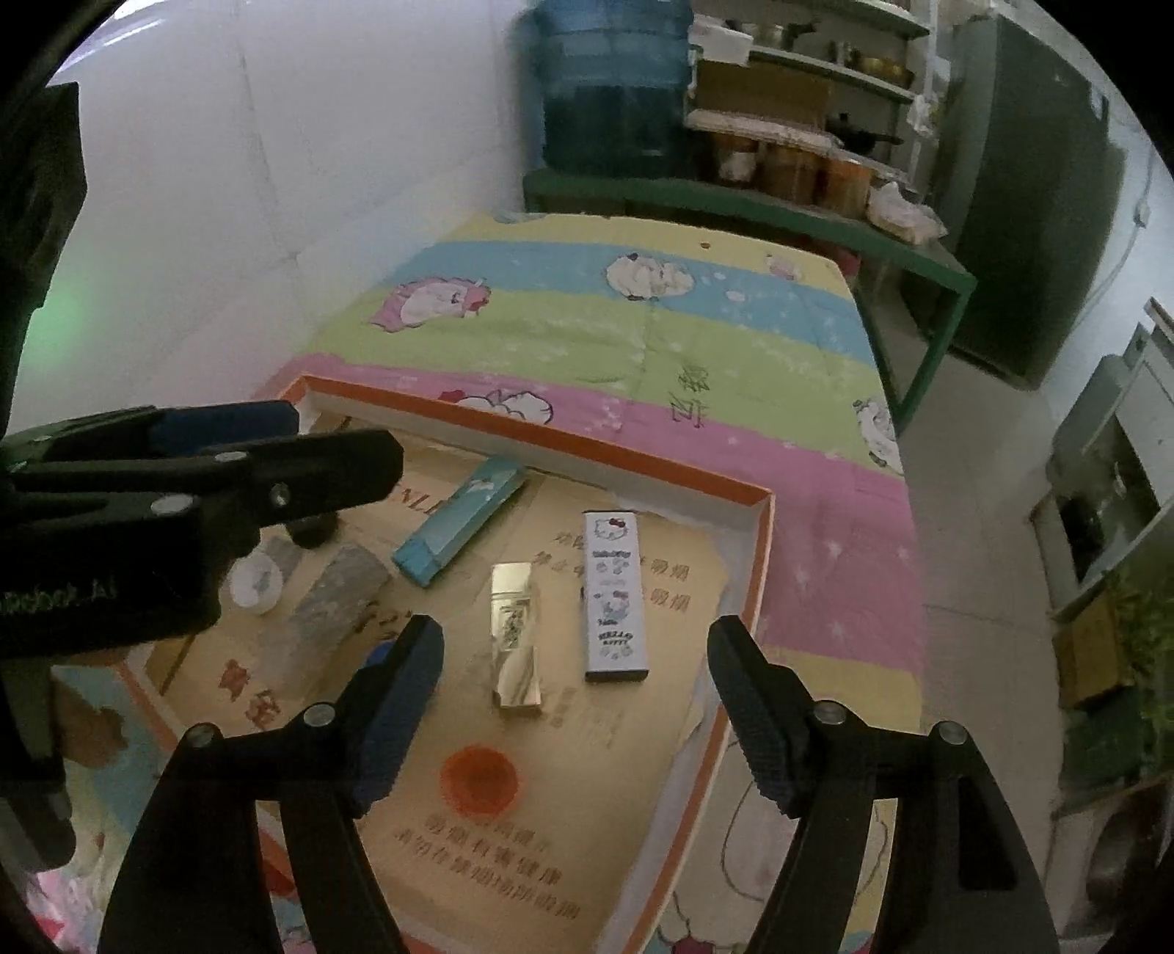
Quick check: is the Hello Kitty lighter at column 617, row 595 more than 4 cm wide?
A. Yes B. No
B. No
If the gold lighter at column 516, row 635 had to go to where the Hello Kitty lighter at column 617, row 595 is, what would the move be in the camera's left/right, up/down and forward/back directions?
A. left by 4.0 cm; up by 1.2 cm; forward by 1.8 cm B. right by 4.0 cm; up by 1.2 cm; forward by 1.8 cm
B. right by 4.0 cm; up by 1.2 cm; forward by 1.8 cm
